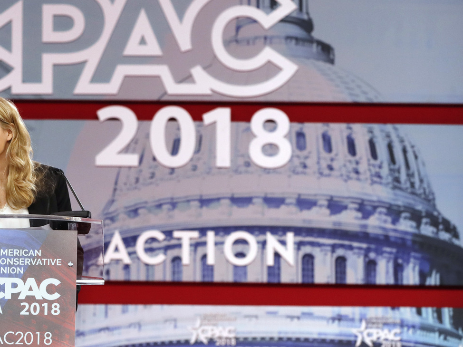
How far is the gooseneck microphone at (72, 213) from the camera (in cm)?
980.5
